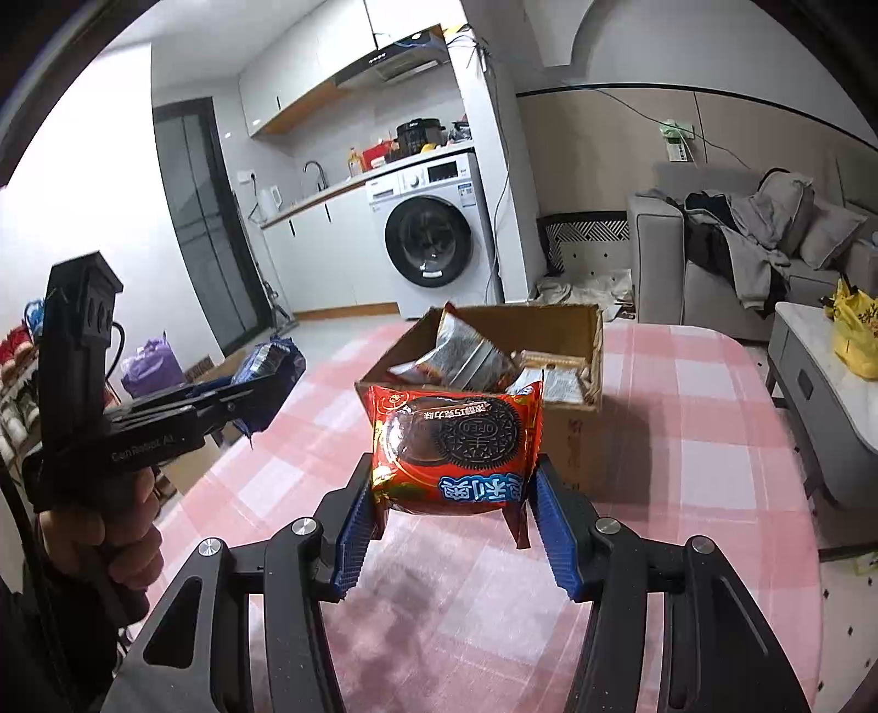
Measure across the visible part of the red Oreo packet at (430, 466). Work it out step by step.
Real span ≈ 5.1 cm
Edges: (372, 468), (534, 465)
Span in the image = √((534 − 372)² + (468 − 465)²) = 162 px
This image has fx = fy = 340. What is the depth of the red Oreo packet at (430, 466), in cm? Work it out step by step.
Distance = focal length × real span / span in the image = 340 × 5.1 / 162 = 10.7 cm
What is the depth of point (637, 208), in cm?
110.6
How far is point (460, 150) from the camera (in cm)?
142.9
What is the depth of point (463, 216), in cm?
156.8
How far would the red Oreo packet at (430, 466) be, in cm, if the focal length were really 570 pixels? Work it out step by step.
Distance = focal length × real span / span in the image = 570 × 5.1 / 162 = 17.9 cm
